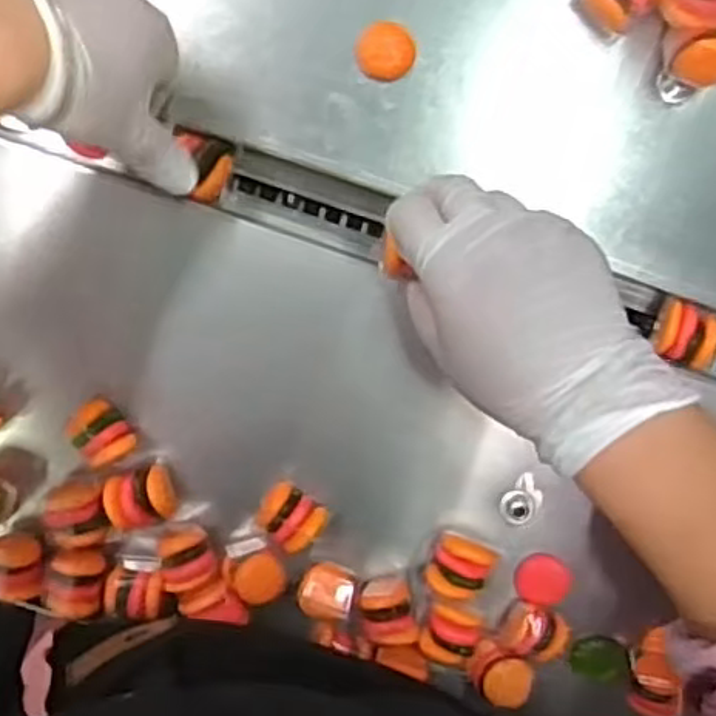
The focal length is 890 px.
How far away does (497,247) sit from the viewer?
0.37m

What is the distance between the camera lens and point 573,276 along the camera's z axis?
1.212 feet

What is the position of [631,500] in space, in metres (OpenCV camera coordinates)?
(0.113, 0.060, 0.364)

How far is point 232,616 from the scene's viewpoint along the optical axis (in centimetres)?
45.9

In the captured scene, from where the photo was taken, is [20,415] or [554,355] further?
[20,415]

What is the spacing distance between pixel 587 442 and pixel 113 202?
275 mm

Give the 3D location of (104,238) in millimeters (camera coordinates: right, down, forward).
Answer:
(-136, -62, 479)

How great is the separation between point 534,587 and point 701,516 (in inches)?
5.52

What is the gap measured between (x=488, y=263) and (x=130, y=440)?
21.2cm

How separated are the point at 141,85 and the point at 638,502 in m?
0.27

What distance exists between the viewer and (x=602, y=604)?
48.6cm

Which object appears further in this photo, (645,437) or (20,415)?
(20,415)

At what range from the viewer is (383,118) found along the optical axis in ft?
1.49

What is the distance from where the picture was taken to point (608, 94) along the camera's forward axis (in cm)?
108.1

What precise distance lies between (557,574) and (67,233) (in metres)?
0.32

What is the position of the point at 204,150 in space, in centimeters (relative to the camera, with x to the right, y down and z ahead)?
(-7.8, -10.4, 46.1)

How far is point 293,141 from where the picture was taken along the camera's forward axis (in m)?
0.46

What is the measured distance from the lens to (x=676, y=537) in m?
0.35

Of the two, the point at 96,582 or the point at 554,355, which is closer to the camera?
the point at 554,355

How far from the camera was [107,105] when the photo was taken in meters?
0.37

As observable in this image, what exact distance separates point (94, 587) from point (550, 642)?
246 millimetres
